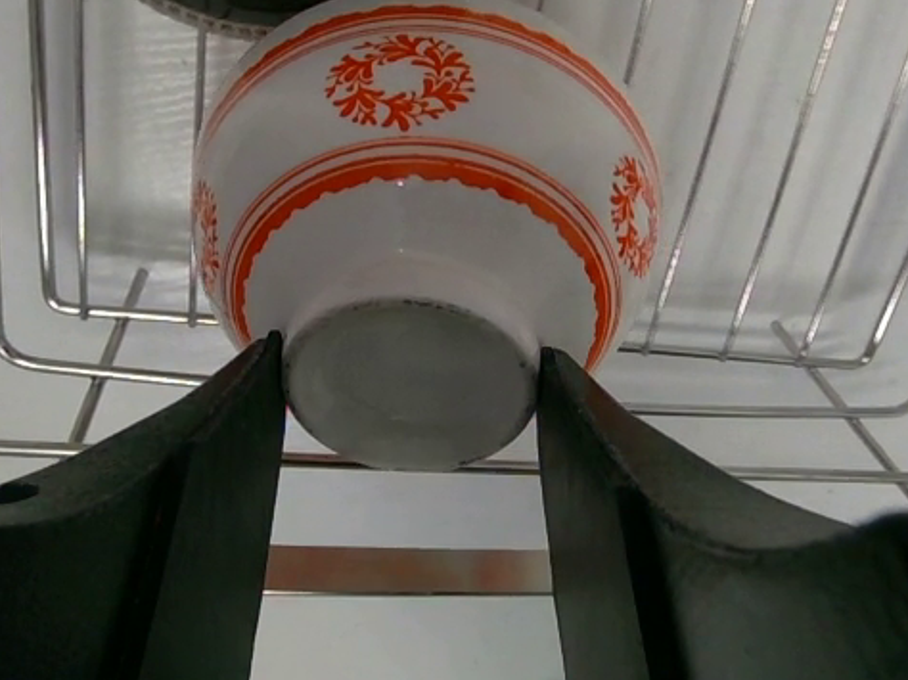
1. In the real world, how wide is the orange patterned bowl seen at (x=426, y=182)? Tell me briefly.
The orange patterned bowl seen at (x=426, y=182) has a width of 8.0 cm.
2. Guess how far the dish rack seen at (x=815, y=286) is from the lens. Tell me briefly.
The estimated depth of the dish rack seen at (x=815, y=286) from the camera is 29.1 cm.
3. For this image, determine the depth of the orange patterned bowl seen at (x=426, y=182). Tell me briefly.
The distance from the camera to the orange patterned bowl seen at (x=426, y=182) is 13.0 cm.
